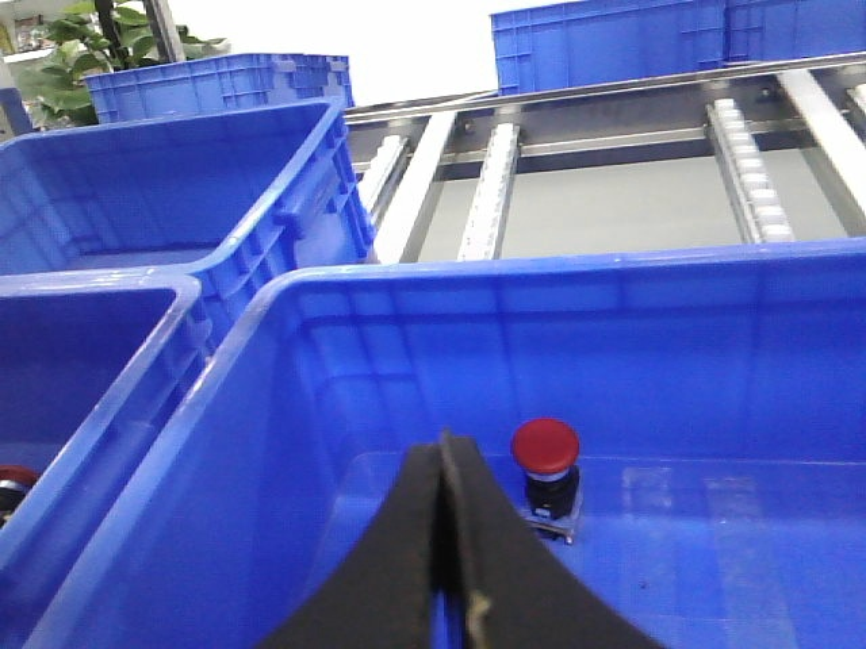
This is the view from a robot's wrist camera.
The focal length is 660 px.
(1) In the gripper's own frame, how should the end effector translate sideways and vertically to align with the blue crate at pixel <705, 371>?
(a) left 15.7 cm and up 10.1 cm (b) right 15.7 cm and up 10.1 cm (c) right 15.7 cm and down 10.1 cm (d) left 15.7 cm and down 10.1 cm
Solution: (c)
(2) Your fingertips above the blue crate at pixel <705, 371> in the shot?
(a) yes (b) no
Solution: (b)
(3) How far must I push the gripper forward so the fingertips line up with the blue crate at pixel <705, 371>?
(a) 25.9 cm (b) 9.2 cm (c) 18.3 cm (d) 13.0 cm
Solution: (a)
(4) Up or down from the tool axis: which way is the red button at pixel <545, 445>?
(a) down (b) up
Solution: (a)
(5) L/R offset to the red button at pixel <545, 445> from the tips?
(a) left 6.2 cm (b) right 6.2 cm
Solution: (b)
